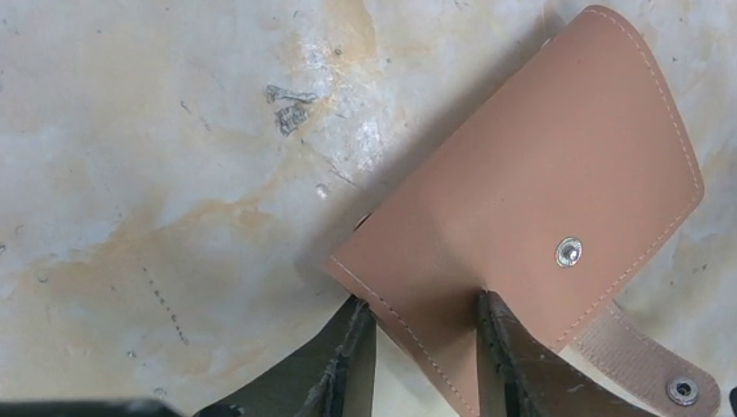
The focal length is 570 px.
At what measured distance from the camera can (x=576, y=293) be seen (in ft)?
0.528

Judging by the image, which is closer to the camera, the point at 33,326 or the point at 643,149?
the point at 33,326

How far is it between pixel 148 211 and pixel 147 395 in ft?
0.148

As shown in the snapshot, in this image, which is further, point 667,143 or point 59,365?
point 667,143

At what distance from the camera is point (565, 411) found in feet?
0.233

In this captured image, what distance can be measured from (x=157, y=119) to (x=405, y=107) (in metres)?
0.061

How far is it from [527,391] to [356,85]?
92 millimetres

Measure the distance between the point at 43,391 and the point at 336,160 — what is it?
0.085 m

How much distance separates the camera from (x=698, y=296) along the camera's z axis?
209 mm

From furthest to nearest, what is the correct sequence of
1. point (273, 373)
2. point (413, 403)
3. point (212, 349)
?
point (413, 403) > point (212, 349) > point (273, 373)

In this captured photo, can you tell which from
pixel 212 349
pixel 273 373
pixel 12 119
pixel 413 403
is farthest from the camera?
pixel 413 403

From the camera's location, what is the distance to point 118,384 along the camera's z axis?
0.137m

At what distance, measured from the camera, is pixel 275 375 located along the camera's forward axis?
91 mm

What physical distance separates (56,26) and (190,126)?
0.103 feet

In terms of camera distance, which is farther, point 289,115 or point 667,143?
point 667,143

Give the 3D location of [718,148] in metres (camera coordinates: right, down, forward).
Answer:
(0.131, -0.023, 0.200)

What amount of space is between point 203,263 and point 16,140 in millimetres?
45

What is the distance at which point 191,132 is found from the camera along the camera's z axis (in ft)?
0.442

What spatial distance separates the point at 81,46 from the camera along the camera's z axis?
4.91 inches

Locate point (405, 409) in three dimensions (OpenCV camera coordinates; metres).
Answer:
(0.011, 0.061, 0.168)

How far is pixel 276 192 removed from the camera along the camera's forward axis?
14.4cm

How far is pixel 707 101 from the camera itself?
0.194 meters

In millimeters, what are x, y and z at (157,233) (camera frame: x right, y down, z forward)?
(-48, 6, 135)
